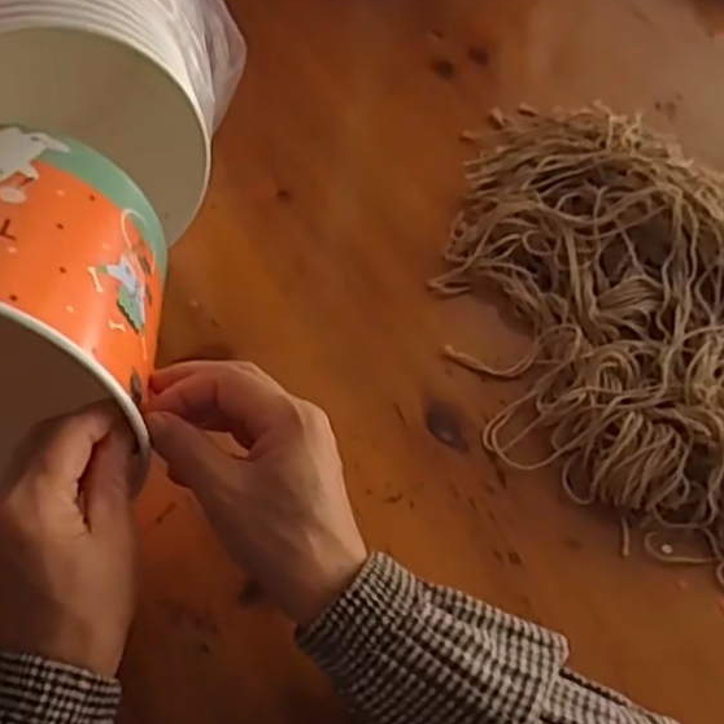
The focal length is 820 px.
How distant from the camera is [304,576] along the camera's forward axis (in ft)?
1.020

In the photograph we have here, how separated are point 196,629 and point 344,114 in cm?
40.1

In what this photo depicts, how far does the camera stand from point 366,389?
48.6 cm

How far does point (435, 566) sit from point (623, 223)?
250 mm

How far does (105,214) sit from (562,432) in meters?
0.267

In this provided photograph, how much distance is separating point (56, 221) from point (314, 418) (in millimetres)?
139

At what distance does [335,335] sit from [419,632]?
239 mm

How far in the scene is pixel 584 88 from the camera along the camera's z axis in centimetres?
86.0

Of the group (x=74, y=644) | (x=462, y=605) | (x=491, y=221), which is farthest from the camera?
(x=491, y=221)

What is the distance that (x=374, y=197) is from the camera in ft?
1.917

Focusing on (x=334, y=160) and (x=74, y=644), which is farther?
(x=334, y=160)

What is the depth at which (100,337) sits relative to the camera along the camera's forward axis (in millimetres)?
333

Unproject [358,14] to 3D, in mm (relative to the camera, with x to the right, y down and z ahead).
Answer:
(-10, -274, 729)

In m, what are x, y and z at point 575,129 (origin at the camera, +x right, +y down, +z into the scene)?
(0.139, -0.150, 0.614)

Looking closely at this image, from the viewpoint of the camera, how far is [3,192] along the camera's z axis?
34.9cm

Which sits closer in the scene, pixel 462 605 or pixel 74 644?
pixel 74 644

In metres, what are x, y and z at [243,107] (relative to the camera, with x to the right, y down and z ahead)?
(-0.090, -0.176, 0.618)

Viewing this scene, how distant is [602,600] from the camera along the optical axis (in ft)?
1.380

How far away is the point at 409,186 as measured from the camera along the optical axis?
0.591 meters

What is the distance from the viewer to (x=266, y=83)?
2.105 feet

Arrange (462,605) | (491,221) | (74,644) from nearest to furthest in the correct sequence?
(74,644) → (462,605) → (491,221)

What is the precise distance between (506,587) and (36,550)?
0.242 m
